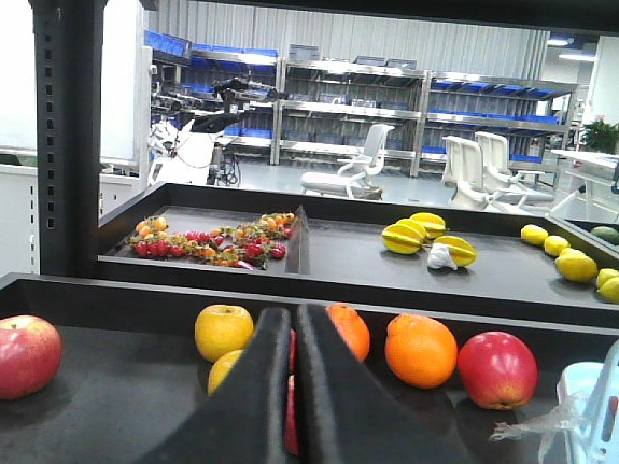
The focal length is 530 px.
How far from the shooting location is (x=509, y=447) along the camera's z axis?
622 millimetres

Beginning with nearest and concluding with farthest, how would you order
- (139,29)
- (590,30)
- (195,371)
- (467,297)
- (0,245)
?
1. (195,371)
2. (467,297)
3. (590,30)
4. (139,29)
5. (0,245)

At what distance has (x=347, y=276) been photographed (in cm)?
111.1

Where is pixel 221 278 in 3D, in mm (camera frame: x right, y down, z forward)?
(-146, 76, 877)

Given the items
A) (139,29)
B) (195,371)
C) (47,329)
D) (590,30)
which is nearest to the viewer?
(47,329)

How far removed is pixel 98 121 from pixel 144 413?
0.442 meters

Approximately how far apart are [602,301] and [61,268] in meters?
1.018

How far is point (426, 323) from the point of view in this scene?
714 millimetres

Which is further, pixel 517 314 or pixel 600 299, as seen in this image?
pixel 600 299

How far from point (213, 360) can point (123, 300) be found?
171 millimetres

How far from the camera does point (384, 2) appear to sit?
1030 millimetres

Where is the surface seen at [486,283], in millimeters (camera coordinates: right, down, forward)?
(373, 109, 1150)

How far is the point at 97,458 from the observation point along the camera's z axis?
52.2 cm

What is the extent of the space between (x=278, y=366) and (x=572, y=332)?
2.648ft

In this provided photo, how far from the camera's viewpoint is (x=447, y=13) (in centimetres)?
102.9

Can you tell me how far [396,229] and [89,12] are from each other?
32.75 inches

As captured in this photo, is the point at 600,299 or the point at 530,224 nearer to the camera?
the point at 600,299

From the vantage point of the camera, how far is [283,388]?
0.088 m

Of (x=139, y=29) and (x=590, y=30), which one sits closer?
(x=590, y=30)

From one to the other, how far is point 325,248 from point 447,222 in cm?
44.5

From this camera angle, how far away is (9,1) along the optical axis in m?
1.345

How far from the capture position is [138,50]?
1.342 meters

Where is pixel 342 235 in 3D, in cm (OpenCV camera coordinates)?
(8.9, 0.8, 141.9)
